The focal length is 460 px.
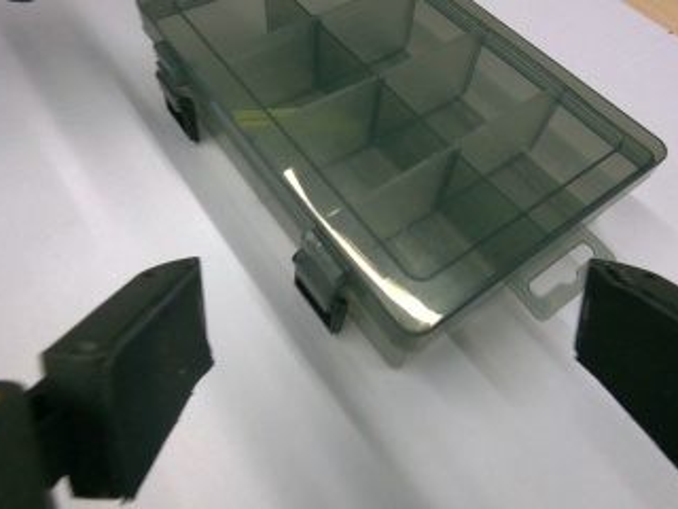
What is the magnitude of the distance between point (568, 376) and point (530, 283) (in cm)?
4.8

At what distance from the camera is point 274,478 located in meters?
0.16

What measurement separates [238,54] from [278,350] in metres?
0.13

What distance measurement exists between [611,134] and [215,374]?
183 millimetres

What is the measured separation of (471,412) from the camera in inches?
6.60

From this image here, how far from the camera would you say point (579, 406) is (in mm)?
170

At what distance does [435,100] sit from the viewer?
23.7 cm

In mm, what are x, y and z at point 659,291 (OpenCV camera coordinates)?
(56, 6, 78)

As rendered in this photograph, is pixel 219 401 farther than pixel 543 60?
No

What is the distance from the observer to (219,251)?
0.650 ft

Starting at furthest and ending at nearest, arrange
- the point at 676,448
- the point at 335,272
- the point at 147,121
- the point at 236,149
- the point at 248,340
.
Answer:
the point at 147,121 > the point at 236,149 > the point at 248,340 > the point at 335,272 > the point at 676,448

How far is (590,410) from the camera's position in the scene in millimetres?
169

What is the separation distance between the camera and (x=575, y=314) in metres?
0.19

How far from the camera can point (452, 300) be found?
142 millimetres

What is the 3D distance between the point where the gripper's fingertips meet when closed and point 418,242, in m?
0.09

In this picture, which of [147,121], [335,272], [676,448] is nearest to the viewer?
[676,448]

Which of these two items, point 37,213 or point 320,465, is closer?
point 320,465

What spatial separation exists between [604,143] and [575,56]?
11.7 centimetres

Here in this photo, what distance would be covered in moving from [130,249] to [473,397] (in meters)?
0.15

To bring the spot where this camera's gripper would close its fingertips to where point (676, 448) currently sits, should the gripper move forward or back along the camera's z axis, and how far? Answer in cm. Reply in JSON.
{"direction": "back", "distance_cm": 4.1}

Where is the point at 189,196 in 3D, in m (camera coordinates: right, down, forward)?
(-0.068, -0.027, 0.212)

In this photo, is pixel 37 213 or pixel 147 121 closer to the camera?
pixel 37 213

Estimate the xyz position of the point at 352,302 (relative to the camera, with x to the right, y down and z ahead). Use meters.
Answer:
(0.005, 0.017, 0.168)

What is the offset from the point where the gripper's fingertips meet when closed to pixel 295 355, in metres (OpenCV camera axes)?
(-0.029, 0.032, 0.065)

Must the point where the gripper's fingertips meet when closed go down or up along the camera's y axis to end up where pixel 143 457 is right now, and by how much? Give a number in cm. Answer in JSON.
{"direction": "down", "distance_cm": 2.4}

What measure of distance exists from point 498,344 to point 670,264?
0.09 metres

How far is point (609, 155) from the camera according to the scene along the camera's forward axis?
0.17 metres
